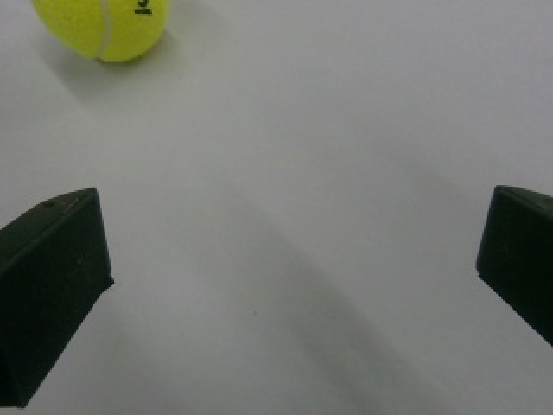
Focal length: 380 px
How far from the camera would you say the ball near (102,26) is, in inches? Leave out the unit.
7.0
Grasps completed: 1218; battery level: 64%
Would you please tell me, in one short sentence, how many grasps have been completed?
1218 grasps have been completed.
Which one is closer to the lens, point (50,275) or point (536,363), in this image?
point (50,275)
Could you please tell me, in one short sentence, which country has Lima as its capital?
Lima is the capital of Peru.
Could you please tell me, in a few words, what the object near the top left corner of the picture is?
A tennis ball
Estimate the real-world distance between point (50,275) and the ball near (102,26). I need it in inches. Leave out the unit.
6.1
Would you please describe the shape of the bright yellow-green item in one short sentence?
The yellow-green item is round.
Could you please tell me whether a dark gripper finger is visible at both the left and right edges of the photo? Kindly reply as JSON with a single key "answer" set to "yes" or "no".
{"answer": "yes"}
